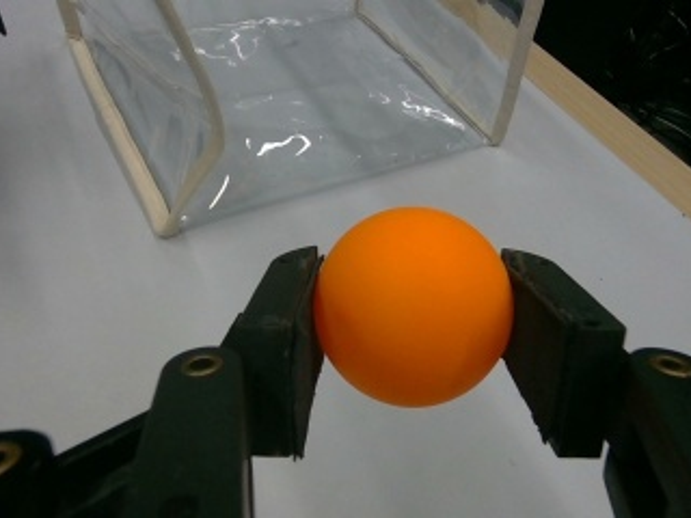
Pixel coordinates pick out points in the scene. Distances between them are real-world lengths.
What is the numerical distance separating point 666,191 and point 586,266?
6.36 inches

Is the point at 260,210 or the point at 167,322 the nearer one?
the point at 167,322

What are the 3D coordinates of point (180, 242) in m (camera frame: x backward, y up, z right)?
(-0.259, 0.009, -0.089)

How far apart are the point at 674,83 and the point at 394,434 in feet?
6.554

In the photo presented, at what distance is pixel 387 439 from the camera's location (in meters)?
0.208

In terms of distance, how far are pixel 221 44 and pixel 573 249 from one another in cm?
31.0

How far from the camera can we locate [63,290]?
23.4cm

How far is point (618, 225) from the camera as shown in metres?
0.313

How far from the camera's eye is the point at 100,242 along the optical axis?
253 millimetres

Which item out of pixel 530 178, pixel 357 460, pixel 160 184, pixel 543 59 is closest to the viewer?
pixel 357 460

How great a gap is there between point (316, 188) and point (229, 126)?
80 millimetres

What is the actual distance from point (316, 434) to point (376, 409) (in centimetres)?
3.0

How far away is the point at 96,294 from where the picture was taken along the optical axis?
9.22 inches

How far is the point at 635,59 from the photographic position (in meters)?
1.523

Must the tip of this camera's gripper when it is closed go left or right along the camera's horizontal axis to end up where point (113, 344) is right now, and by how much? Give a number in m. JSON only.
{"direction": "left", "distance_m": 0.121}

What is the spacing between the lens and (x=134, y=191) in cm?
27.7

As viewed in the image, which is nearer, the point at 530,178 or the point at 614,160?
the point at 530,178

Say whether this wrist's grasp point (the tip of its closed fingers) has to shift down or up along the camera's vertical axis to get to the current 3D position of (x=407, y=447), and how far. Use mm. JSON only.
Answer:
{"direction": "down", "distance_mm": 78}

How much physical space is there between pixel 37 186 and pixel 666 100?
6.586ft

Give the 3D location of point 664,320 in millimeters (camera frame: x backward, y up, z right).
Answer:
(-267, -37, 189)

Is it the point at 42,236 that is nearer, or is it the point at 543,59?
the point at 42,236

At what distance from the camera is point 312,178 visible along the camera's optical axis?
0.302m

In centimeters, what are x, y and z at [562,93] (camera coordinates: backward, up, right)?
(-44.8, 16.2, 21.3)

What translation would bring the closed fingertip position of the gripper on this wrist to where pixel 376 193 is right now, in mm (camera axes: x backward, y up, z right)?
(-189, 49, 6)

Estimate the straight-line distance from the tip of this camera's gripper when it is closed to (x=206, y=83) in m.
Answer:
0.138

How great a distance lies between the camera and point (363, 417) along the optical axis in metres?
0.213

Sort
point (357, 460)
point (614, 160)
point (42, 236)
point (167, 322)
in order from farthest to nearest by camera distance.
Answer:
point (614, 160) > point (42, 236) > point (167, 322) > point (357, 460)
